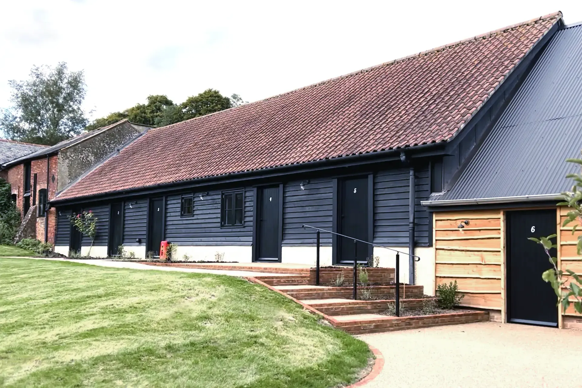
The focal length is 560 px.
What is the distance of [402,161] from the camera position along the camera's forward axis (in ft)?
37.8

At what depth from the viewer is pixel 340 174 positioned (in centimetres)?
1329

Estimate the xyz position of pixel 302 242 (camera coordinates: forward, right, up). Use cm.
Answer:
(1391, 30, -121)

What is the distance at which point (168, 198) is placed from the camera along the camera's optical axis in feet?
61.1

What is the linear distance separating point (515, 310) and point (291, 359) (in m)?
5.38

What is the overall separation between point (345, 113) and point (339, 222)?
145 inches

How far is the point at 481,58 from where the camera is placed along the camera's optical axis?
1399 cm

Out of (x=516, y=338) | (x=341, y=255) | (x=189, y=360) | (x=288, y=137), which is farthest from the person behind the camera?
(x=288, y=137)

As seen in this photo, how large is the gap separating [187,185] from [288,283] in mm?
8092

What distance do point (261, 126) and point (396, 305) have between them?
10.5m

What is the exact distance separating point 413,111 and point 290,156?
3281mm

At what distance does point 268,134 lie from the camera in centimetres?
1709

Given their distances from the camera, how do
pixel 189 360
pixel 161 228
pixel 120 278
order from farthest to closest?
pixel 161 228 → pixel 120 278 → pixel 189 360

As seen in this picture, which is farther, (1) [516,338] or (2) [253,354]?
(1) [516,338]

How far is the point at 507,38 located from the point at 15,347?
43.2 feet

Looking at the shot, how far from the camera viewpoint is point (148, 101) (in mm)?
45531

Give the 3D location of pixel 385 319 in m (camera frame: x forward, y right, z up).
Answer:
(8.56, 1.45, -1.94)

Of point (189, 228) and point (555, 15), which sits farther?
point (189, 228)

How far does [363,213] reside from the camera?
12.8 meters

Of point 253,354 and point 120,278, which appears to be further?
point 120,278

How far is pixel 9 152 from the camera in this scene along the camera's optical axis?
105ft

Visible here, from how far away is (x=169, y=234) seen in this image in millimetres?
18422

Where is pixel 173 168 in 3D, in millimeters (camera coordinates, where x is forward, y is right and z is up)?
(18891, -3986, 849)
